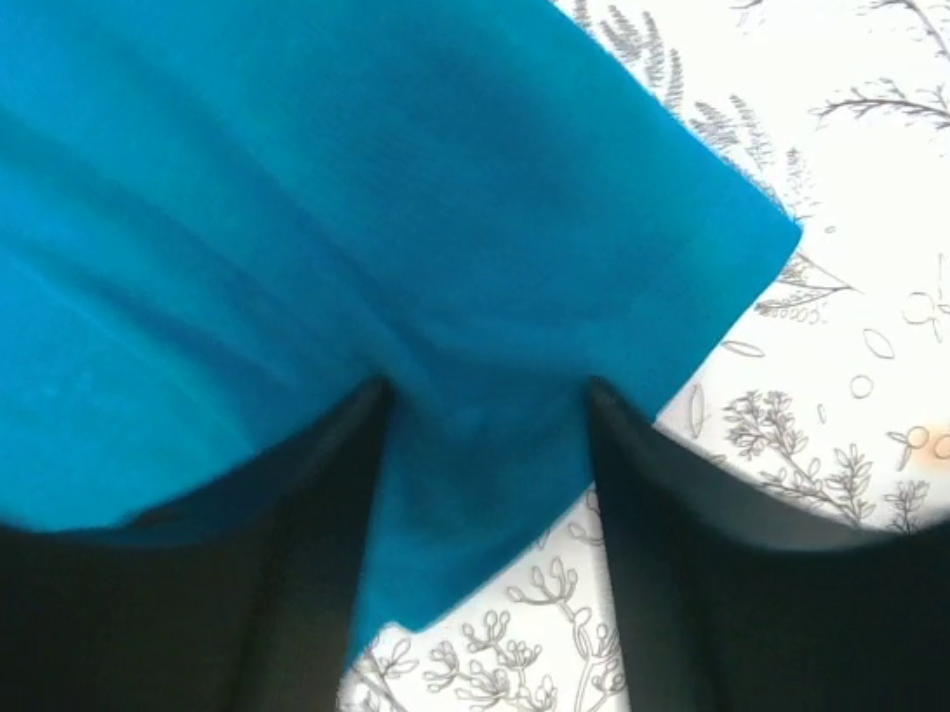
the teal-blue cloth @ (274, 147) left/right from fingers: 0.040 metres to the left
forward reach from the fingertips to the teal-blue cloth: 0.026 metres
